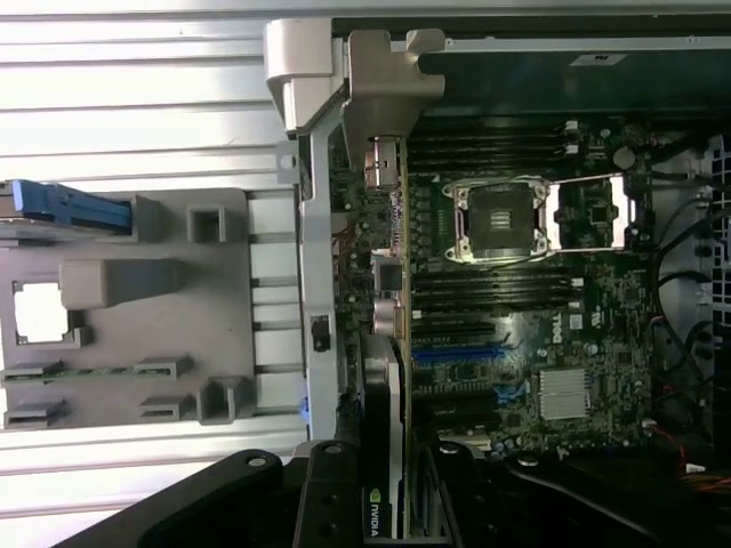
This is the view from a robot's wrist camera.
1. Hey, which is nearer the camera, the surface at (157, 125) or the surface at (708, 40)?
the surface at (708, 40)
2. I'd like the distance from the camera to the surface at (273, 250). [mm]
about 410mm
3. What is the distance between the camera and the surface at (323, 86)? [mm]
about 240mm
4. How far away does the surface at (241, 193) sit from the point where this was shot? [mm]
about 401mm
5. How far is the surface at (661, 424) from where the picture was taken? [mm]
about 413mm
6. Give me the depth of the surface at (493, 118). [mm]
about 391mm
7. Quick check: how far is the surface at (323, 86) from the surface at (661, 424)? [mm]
about 419mm
